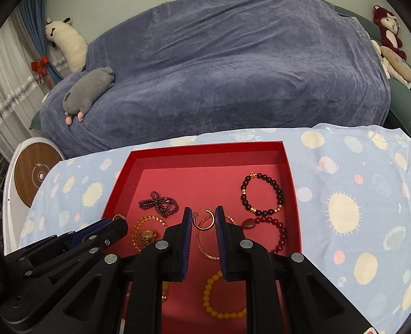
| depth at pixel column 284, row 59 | 26.1 in. |
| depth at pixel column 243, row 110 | 26.6 in. |
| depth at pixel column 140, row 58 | 36.5 in. |
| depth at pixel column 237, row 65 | 26.2 in. |
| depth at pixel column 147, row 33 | 33.4 in. |
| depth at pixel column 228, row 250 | 2.9 in. |
